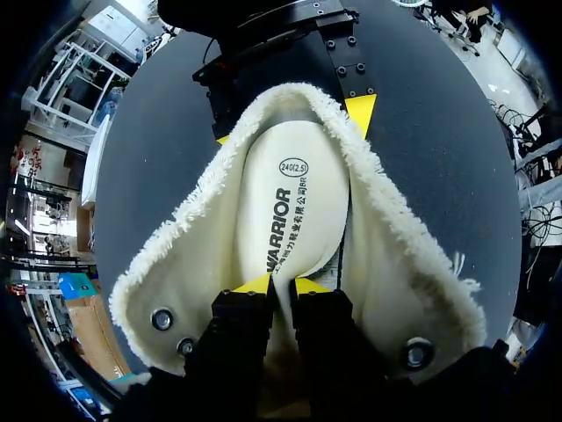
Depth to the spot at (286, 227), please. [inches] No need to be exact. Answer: 4 in.
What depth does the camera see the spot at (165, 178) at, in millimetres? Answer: 171 mm.
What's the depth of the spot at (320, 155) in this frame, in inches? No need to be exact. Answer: 4 in.
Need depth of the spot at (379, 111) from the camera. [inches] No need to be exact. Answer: 5 in.
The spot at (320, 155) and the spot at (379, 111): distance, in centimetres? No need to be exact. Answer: 8 cm.
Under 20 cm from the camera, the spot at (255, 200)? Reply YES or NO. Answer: YES.
